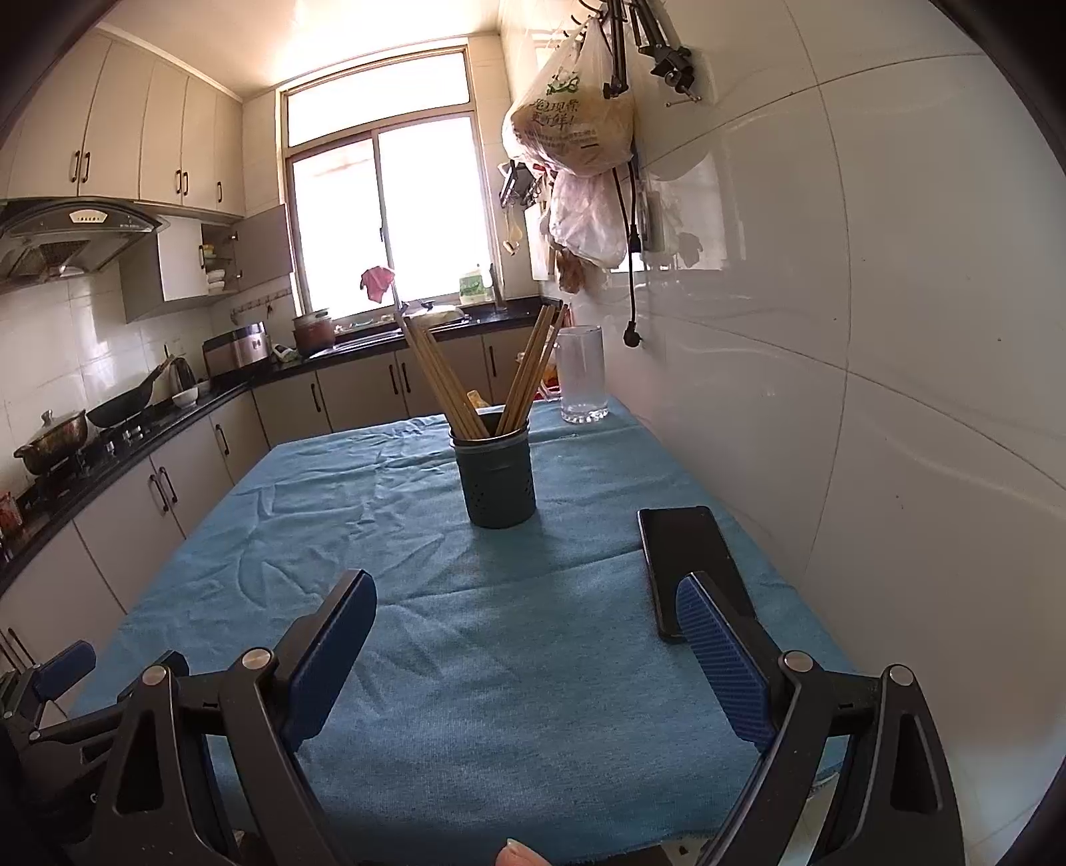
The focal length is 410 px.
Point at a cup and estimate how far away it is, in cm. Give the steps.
Location: (579, 347)
Edge pixels: (558, 376), (605, 372)
Apparent size = sqrt((605 - 558)^2 + (376 - 372)^2) = 47 px
Physical size: about 7.6 cm
Distance from the camera = focal length * physical size / apparent size = 410 * 7.6 / 47 = 66.3 cm
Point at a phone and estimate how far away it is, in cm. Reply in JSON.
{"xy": [683, 542], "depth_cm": 34.0}
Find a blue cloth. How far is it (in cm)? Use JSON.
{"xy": [516, 695], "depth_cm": 23.4}
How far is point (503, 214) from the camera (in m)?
1.83
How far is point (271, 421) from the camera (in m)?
1.62
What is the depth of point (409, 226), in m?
1.91
